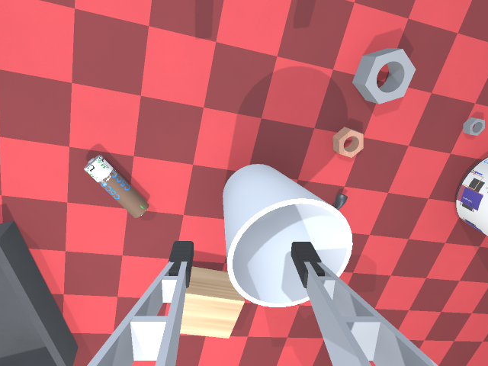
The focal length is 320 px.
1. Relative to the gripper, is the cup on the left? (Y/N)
N
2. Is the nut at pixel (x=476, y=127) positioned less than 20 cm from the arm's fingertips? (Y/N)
N
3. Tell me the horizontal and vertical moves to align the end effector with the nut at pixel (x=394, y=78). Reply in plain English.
The offset is 11.5 cm to the right and 6.8 cm up.
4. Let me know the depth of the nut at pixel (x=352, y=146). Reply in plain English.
Somewhere near 25.0 cm.
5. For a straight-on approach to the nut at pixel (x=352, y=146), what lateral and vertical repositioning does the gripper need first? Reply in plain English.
9.3 cm to the right and 1.8 cm up in the gripper's frame.
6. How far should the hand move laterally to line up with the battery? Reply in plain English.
For the battery: 8.0 cm to the left.
